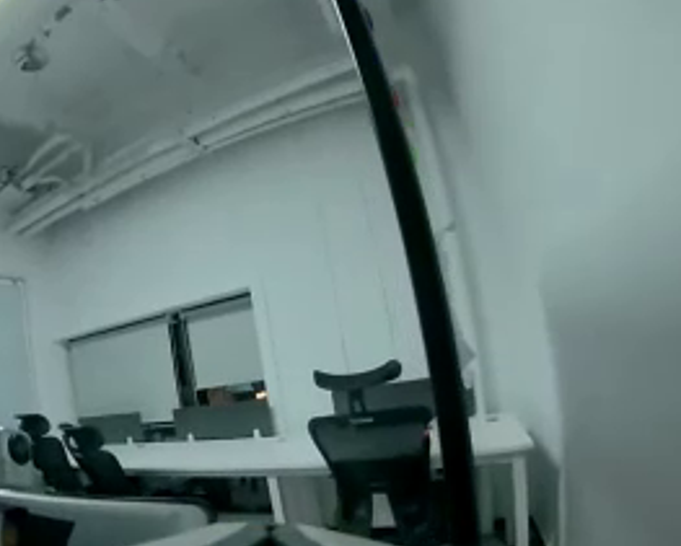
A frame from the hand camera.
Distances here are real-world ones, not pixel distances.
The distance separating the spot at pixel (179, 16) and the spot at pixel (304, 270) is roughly 186 cm.
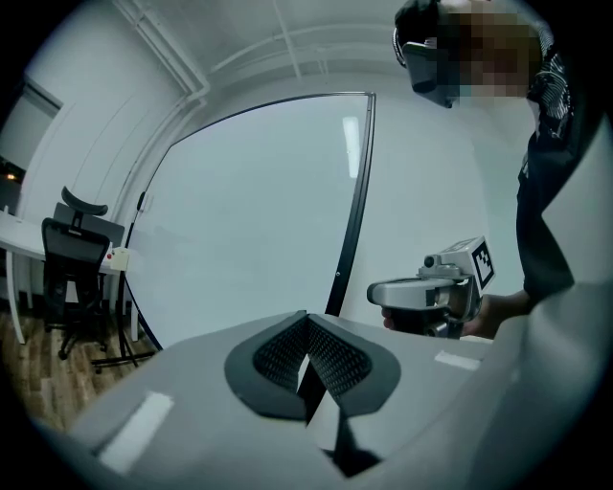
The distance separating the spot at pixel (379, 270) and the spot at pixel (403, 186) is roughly 45 cm.
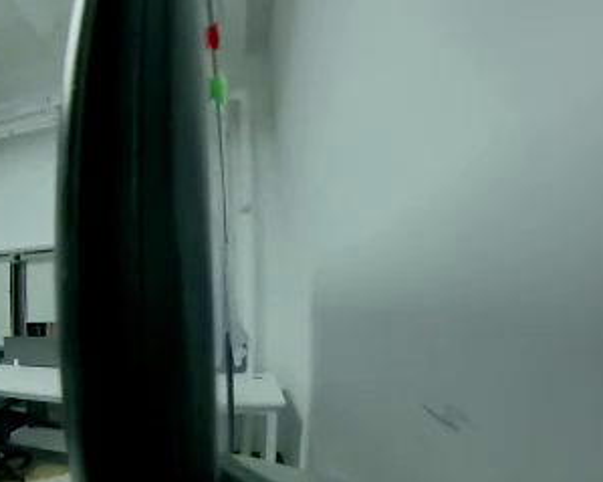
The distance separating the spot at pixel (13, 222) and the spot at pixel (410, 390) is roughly 293 cm.
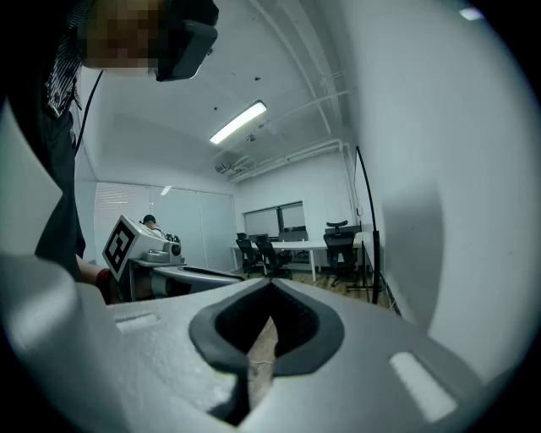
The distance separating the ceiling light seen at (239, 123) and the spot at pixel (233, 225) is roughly 278 cm.
